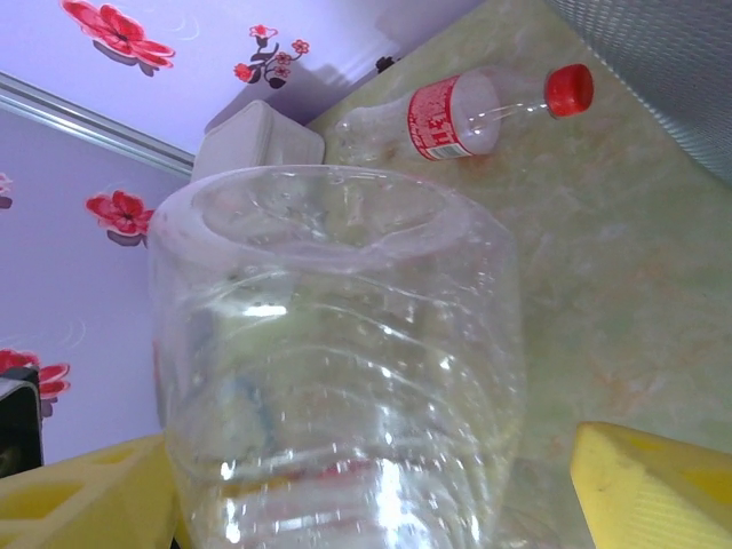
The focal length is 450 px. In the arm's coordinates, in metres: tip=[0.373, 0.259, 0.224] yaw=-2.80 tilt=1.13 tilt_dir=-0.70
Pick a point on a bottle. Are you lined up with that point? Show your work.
Bottle: pixel (455, 117)
Spot straight below the gripper: (688, 468)
Gap right in the image ~ -0.060 m
Gap up in the image ~ 0.238 m
Image right, in the arm's axes = (cos(yaw), sin(yaw)) = (cos(-2.80), sin(-2.80)) = (-0.942, -0.335)
Image up, in the arm's axes = (-sin(yaw), cos(yaw)) = (0.335, -0.942)
Move = gap right * image right + gap up * image up = -0.060 * (-0.942, -0.335) + 0.238 * (0.335, -0.942) = (0.136, -0.204) m
Goal = tip + move = (0.373, 0.259) + (0.136, -0.204) = (0.509, 0.055) m
Distance to move = sqrt(0.136**2 + (-0.204)**2) = 0.245 m
Lined up (within 0.02 m)? 0.245 >= 0.02, so no
